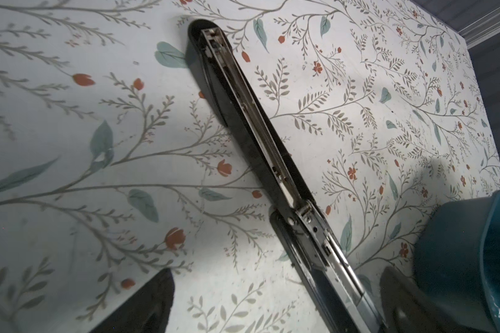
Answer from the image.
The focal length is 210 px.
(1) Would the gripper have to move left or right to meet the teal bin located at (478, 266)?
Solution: Right.
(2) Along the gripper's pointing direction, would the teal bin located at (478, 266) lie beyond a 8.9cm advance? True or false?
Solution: False.
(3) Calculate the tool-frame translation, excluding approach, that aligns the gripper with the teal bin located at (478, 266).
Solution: Right 17.8cm / down 7.2cm.
